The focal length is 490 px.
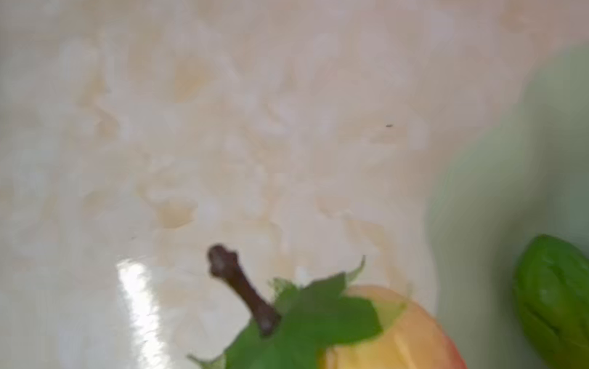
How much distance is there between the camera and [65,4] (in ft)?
1.00

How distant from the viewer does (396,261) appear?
243 millimetres

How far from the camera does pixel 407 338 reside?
7.4 centimetres

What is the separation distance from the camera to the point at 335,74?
0.27 metres

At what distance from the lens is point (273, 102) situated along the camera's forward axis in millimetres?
272

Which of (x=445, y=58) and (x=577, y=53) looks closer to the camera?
(x=577, y=53)

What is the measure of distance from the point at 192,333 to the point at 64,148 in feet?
0.39

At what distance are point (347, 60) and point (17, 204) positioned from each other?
189 mm

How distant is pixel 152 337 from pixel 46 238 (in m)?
0.08

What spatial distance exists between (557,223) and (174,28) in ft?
0.76

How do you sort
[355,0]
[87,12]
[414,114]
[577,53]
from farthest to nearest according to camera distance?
[87,12]
[355,0]
[414,114]
[577,53]

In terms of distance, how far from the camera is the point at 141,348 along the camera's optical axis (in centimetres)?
25.2

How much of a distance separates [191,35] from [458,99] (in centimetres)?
15.6

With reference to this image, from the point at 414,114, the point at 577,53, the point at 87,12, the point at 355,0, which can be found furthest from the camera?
the point at 87,12

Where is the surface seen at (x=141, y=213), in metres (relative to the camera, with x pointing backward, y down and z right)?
(-0.268, 0.014, -0.077)

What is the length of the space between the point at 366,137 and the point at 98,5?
0.17 meters

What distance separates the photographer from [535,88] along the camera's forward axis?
190mm

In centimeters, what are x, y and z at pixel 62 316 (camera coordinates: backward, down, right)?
(-26.2, 6.1, -11.2)

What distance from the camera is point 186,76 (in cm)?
28.3

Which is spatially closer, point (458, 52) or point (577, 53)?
point (577, 53)

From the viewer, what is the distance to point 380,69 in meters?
0.27

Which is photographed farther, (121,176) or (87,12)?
(87,12)

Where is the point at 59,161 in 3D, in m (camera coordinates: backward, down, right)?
(-0.281, -0.012, -0.123)
